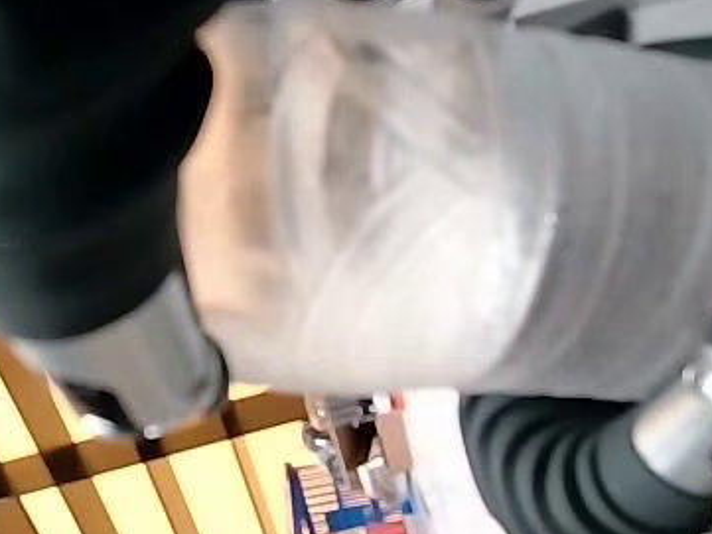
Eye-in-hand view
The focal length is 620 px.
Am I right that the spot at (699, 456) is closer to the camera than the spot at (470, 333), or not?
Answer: No
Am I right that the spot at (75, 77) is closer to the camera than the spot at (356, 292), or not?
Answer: Yes
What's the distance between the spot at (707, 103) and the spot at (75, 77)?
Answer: 0.102 metres
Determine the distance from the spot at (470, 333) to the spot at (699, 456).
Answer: 0.061 metres
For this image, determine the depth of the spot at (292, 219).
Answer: 0.098 metres
